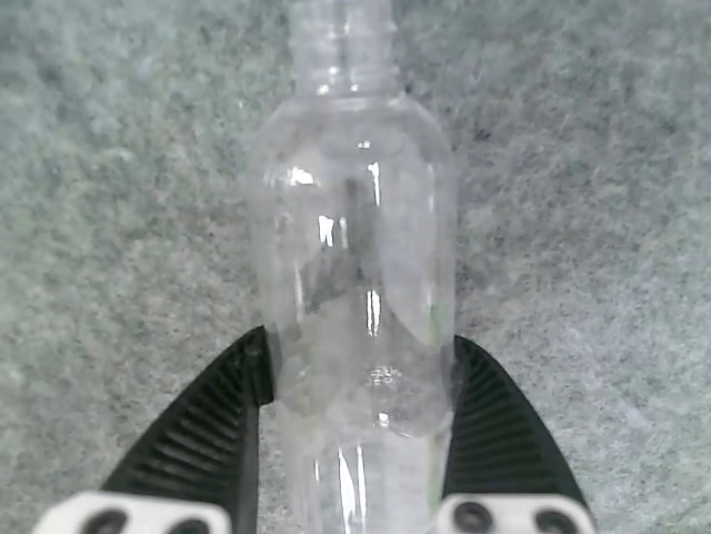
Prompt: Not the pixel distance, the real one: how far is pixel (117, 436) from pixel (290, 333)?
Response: Approximately 6.6cm.

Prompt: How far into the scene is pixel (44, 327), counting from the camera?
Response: Approximately 13.3cm.

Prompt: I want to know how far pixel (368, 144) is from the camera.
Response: Approximately 11.1cm.

